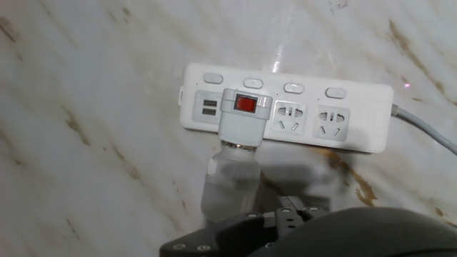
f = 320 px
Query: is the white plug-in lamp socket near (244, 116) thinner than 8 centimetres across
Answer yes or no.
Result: Yes
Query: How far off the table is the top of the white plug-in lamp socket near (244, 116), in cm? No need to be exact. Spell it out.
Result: Ten centimetres
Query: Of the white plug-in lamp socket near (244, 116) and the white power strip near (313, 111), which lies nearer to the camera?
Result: The white plug-in lamp socket
